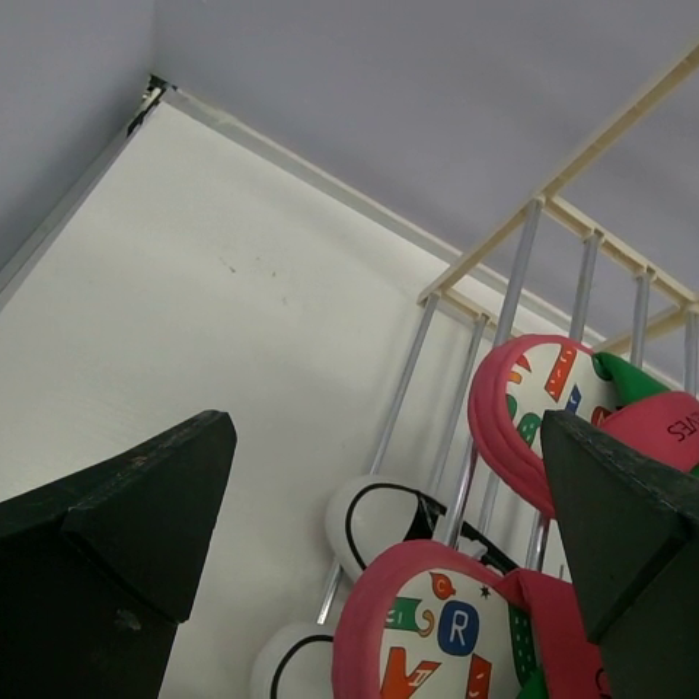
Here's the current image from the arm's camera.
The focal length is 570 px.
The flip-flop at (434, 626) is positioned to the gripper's right.
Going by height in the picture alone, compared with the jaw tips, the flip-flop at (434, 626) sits lower.
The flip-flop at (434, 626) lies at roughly 242 millimetres from the camera.
